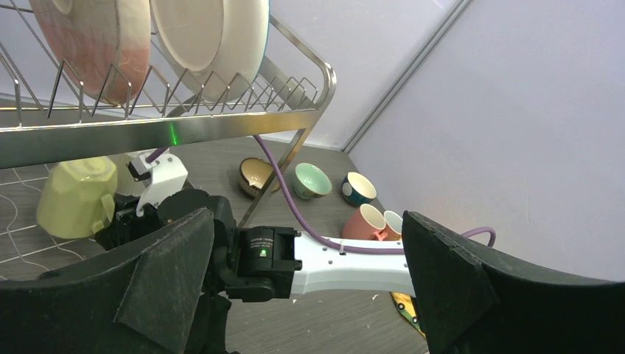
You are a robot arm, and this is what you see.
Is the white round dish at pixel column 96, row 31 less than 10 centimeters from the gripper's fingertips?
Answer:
No.
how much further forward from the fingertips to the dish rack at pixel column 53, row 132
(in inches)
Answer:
2.3 inches.
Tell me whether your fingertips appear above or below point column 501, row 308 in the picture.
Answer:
Above.
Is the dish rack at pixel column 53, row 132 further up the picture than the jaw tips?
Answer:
Yes.
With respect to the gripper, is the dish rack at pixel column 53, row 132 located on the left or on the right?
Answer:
Left.
